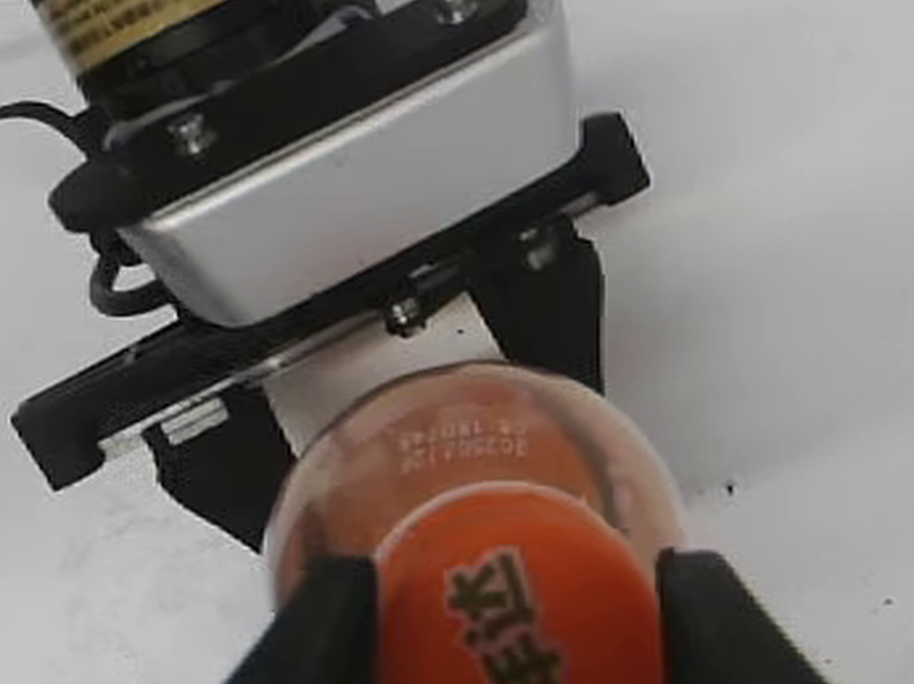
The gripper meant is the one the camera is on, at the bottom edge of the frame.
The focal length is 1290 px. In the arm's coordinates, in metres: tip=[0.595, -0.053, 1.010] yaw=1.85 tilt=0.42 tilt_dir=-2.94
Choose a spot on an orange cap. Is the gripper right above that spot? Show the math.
Orange cap: pixel (519, 680)
Going straight down, the gripper lands at: (521, 666)
Gap right in the image: about 0.000 m
Gap up in the image: about -0.001 m
Image right, in the arm's axes = (cos(yaw), sin(yaw)) = (cos(1.85), sin(1.85)) = (-0.276, 0.961)
Image up, in the arm's axes = (-sin(yaw), cos(yaw)) = (-0.961, -0.276)
Move = gap right * image right + gap up * image up = 0.000 * (-0.276, 0.961) + (-0.001) * (-0.961, -0.276) = (0.001, 0.000) m
Goal = tip + move = (0.595, -0.053) + (0.001, 0.000) = (0.596, -0.053) m
Distance to move = sqrt(0.001^2 + 0.000^2) = 0.001 m
Lined up (within 0.02 m)? 0.001 < 0.02, so yes
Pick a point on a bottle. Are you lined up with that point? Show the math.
Bottle: pixel (513, 511)
Going straight down, the gripper lands at: (521, 666)
Gap right in the image: about 0.000 m
Gap up in the image: about 0.015 m
Image right, in the arm's axes = (cos(yaw), sin(yaw)) = (cos(1.85), sin(1.85)) = (-0.276, 0.961)
Image up, in the arm's axes = (-sin(yaw), cos(yaw)) = (-0.961, -0.276)
Move = gap right * image right + gap up * image up = 0.000 * (-0.276, 0.961) + 0.015 * (-0.961, -0.276) = (-0.014, -0.004) m
Goal = tip + move = (0.595, -0.053) + (-0.014, -0.004) = (0.581, -0.057) m
Distance to move = sqrt((-0.014)^2 + (-0.004)^2) = 0.015 m
Lined up (within 0.02 m)? 0.015 < 0.02, so yes
